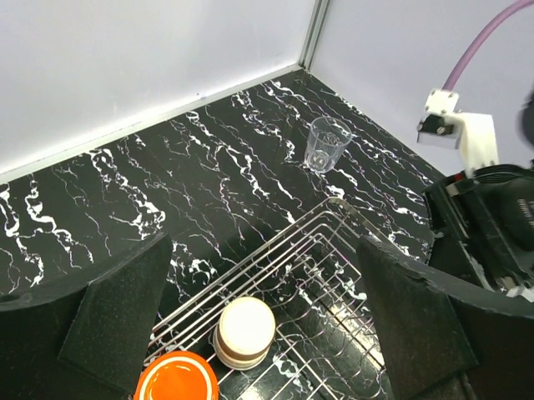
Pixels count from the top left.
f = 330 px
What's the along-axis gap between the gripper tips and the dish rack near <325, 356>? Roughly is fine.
The approach depth from the fingertips to the dish rack near <325, 356> is about 2 inches.

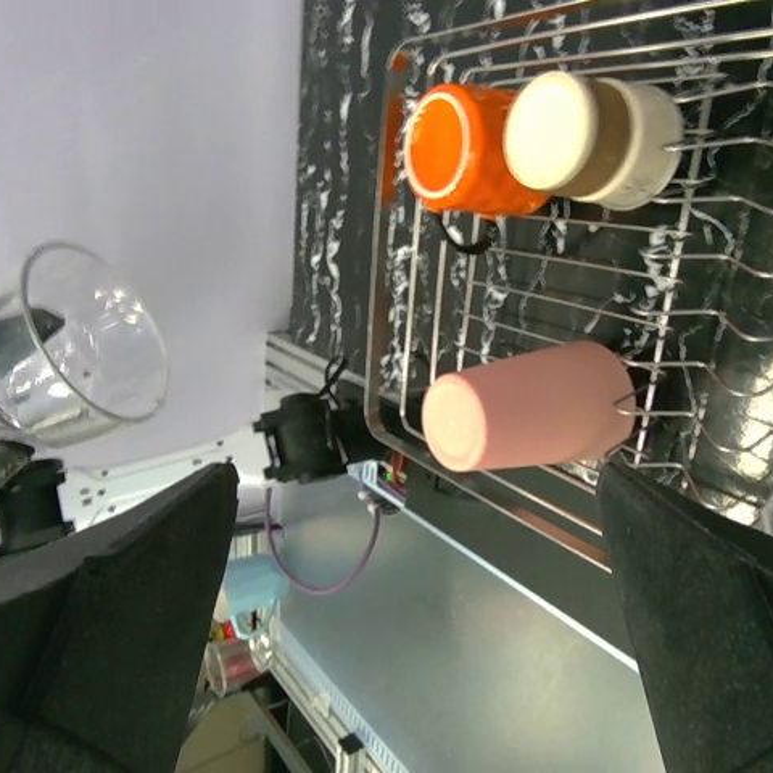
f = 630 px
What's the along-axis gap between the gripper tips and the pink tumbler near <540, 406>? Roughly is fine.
The approach depth from the fingertips to the pink tumbler near <540, 406> is about 7 inches.

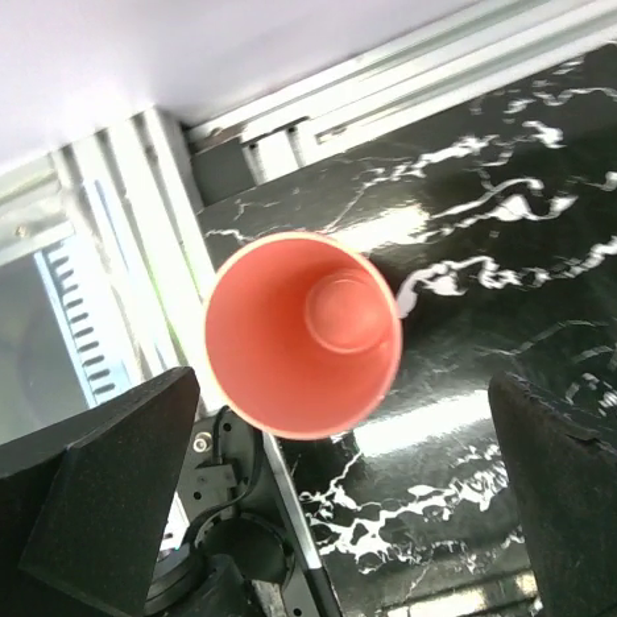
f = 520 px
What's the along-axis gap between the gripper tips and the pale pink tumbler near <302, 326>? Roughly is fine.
The approach depth from the fingertips to the pale pink tumbler near <302, 326> is about 5 inches.

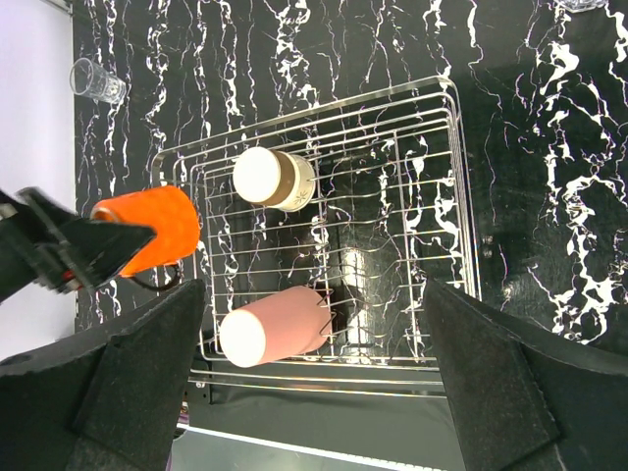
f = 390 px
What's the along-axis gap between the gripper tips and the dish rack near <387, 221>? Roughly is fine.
The approach depth from the fingertips to the dish rack near <387, 221> is about 10 inches.

